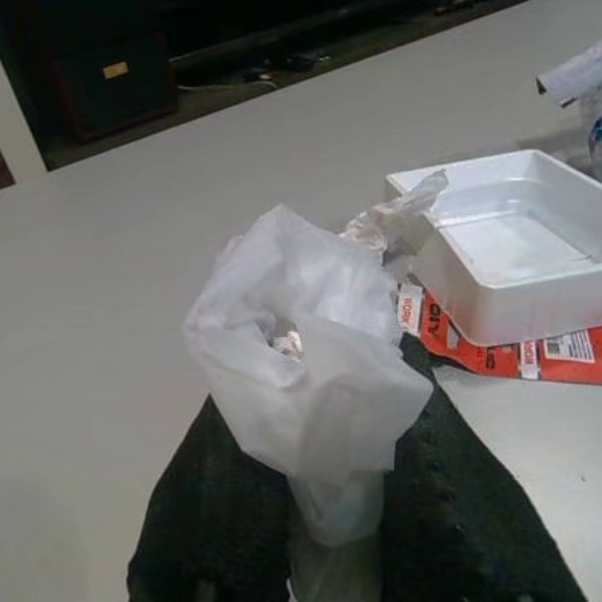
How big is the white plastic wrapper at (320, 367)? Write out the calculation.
Actual size ~ 3.8 cm
Endpoints: (226, 250), (392, 457)
Apparent size = sqrt((392 - 226)**2 + (457 - 250)**2) = 265 px
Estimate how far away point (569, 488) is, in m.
0.183
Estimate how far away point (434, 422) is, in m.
0.066
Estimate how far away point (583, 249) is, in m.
0.284
